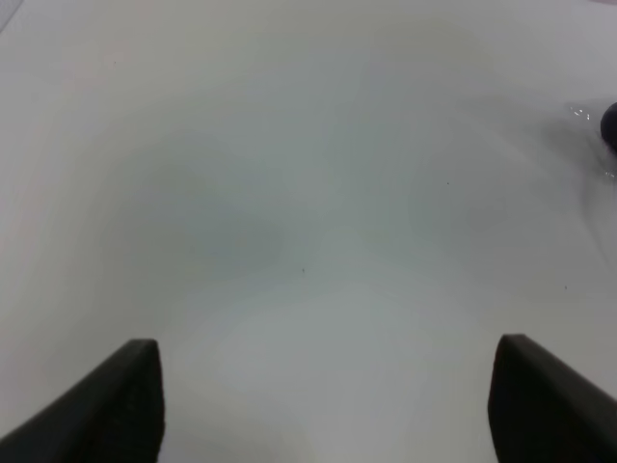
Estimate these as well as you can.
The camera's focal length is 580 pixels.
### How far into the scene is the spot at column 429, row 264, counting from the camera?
40.6 centimeters.

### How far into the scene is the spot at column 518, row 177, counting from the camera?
46.8 centimeters.

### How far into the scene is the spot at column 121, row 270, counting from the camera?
38.1 centimeters.

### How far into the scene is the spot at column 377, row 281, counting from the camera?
39.4 centimeters.

